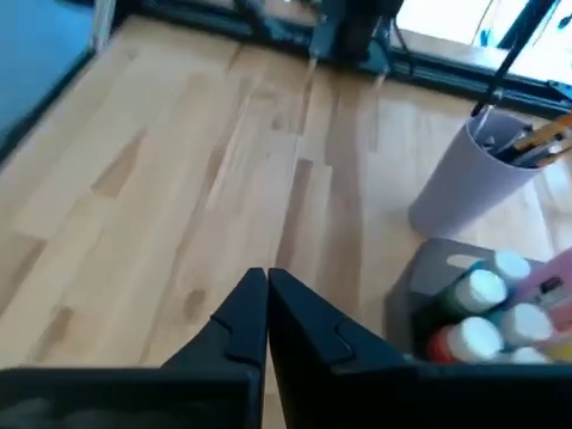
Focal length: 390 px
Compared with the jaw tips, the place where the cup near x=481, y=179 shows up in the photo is higher.
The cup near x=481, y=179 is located 32.4 cm from the end effector's fingertips.
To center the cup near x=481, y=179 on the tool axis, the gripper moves 21.2 cm to the right and 3.7 cm down.
